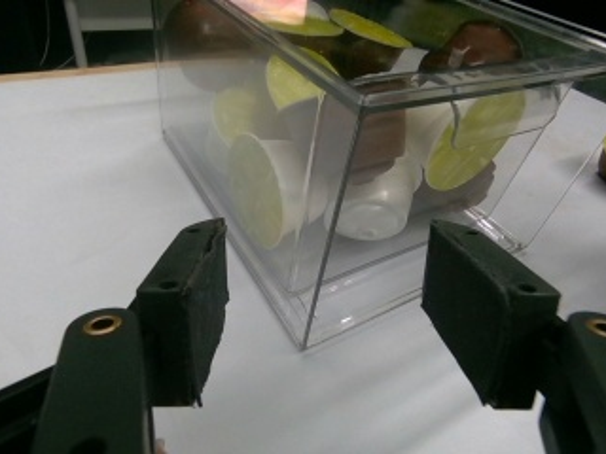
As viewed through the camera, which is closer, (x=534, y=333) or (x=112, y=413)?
(x=112, y=413)

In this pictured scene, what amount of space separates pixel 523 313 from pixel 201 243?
6.5cm

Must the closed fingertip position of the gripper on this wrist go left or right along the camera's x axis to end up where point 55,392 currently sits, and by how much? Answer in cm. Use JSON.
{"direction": "left", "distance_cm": 3.7}

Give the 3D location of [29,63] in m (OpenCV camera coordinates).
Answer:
(-0.892, -0.534, 1.293)

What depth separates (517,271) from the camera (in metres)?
0.08

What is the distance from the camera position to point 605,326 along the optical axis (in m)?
0.07

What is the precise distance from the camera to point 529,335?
0.07 meters

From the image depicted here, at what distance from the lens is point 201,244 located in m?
0.09

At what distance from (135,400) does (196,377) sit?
2.5cm

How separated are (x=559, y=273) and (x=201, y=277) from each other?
338 mm

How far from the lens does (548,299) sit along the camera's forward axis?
0.241ft

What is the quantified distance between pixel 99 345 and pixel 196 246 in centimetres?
3.2

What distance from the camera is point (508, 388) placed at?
7.8 cm

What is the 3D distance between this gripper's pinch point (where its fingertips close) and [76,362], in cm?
6.8

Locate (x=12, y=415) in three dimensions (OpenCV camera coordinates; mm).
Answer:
(-45, 29, 61)

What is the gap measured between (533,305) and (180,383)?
65 mm

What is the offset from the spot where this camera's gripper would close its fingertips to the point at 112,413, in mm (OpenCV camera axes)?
(-28, 16, -64)

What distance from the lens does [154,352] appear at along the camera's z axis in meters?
0.07

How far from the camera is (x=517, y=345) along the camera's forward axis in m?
0.08

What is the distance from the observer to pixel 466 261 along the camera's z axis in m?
0.09

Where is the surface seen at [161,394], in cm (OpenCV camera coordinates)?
(-2.7, 3.2, 7.6)

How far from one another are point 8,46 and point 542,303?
1.65m

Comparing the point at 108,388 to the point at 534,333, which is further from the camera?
the point at 534,333
